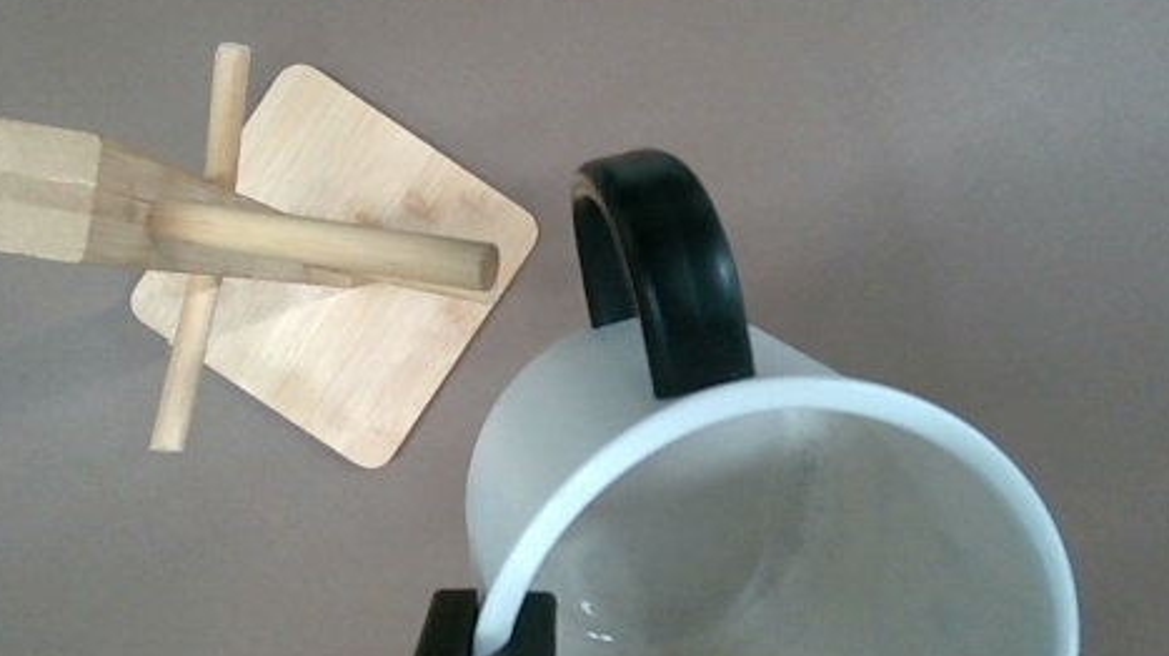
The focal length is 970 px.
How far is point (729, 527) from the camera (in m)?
0.229
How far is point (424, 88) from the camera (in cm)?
52.5
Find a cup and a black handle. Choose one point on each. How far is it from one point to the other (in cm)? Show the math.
Cup: pixel (779, 547), depth ≈ 22.8 cm
Black handle: pixel (652, 241), depth ≈ 14.4 cm
Gap in the image plane ≈ 7.6 cm
Depth gap = 22.8 - 14.4 = 8.4 cm
Total distance = sqrt(gap in the image plane^2 + depth gap^2) = sqrt(7.6^2 + 8.4^2) = 11.3 cm
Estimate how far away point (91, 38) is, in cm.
51.8
